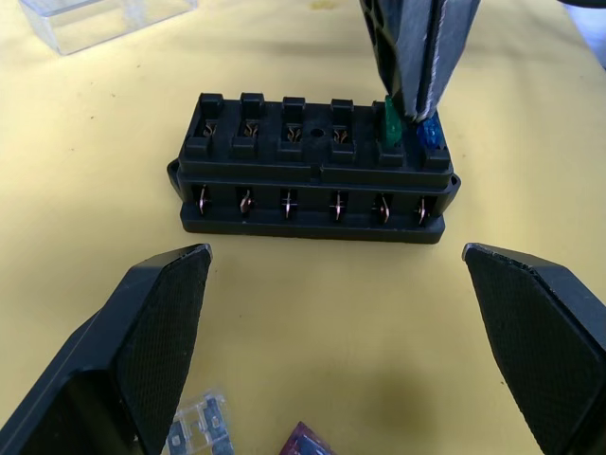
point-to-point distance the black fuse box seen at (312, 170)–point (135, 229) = 70 millimetres
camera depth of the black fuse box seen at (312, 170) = 124 millimetres
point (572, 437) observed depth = 60 millimetres
